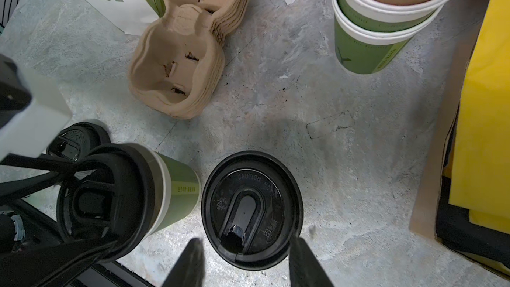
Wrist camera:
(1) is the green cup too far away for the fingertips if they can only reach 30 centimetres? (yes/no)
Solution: No
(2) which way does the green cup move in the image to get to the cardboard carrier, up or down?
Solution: Up
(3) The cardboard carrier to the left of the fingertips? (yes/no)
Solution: Yes
